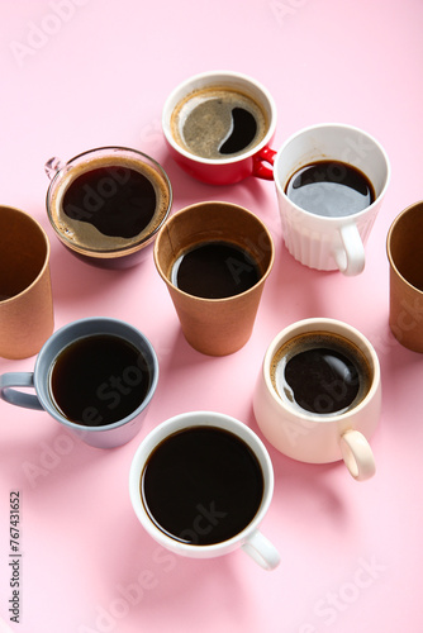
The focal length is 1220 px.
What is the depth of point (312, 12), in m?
0.987
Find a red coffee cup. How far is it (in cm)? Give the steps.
Position in the image: (220, 127)
Opposite edges: (180, 84), (269, 179)
Size in pixels = sqrt((269 - 180)**2 + (179 - 84)**2) = 130 px
True size ~ 9.8 cm
Depth = focal length * true size / size in pixels = 1220 * 9.8 / 130 = 92.0 cm
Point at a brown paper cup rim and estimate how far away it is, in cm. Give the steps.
Position in the image: (227, 298)
Opposite edges: (155, 248), (274, 257)
Size in pixels = sqrt((274 - 155)**2 + (257 - 248)**2) = 119 px
True size ~ 7.6 cm
Depth = focal length * true size / size in pixels = 1220 * 7.6 / 119 = 77.9 cm
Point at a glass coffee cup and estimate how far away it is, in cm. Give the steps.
Position in the image: (108, 204)
Opposite edges: (48, 190), (166, 218)
Size in pixels = sqrt((166 - 48)**2 + (218 - 190)**2) = 121 px
True size ~ 8.8 cm
Depth = focal length * true size / size in pixels = 1220 * 8.8 / 121 = 88.7 cm
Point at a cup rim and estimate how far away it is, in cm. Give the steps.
Position in the image: (185, 424)
Opposite edges: (169, 548), (226, 414)
Size in pixels = sqrt((226 - 169)**2 + (548 - 414)**2) = 146 px
True size ~ 9.2 cm
Depth = focal length * true size / size in pixels = 1220 * 9.2 / 146 = 76.9 cm
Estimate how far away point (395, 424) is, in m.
0.837
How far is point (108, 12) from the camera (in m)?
0.996
